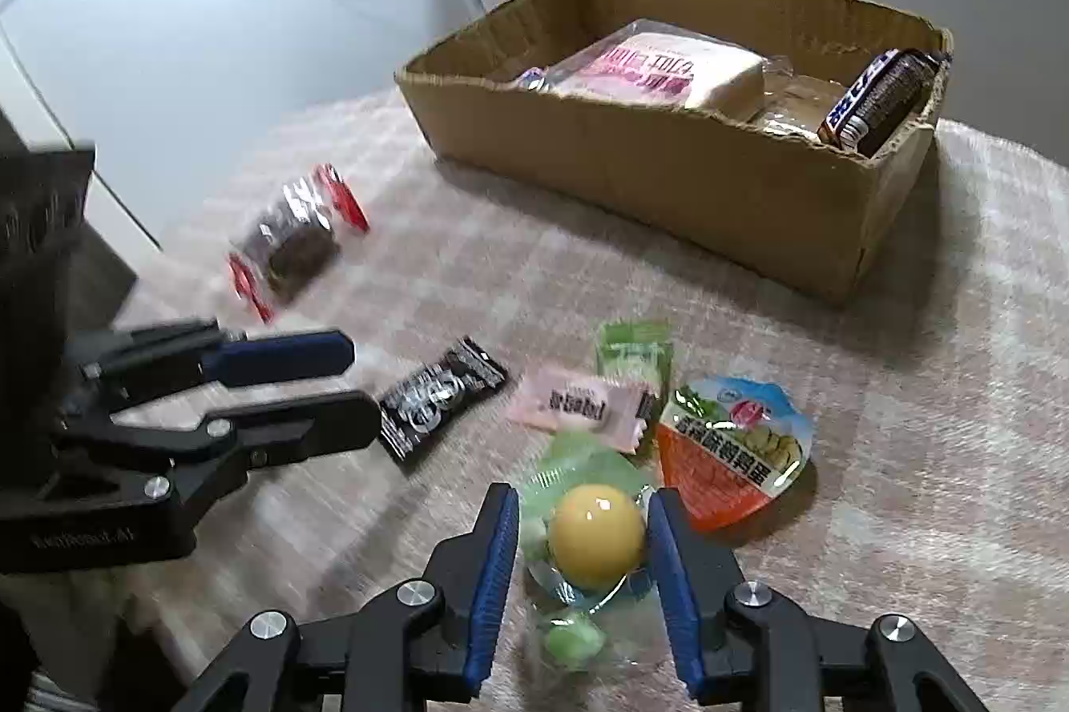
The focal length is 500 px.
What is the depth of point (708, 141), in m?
0.132
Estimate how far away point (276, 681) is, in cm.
5.0
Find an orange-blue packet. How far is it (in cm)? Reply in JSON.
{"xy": [736, 454], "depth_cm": 12.2}
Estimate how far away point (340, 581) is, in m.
0.145
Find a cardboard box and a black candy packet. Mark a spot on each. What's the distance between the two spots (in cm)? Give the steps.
Cardboard box: pixel (656, 166), depth: about 15.8 cm
Black candy packet: pixel (440, 398), depth: about 16.4 cm
Offset across the image: about 10.9 cm
Depth offset = 16.4 - 15.8 = 0.6 cm
Straight-line distance = sqrt(offset across the image^2 + depth offset^2) = sqrt(10.9^2 + 0.6^2) = 10.9 cm
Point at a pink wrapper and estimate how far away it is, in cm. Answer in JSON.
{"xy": [584, 406], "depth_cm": 15.7}
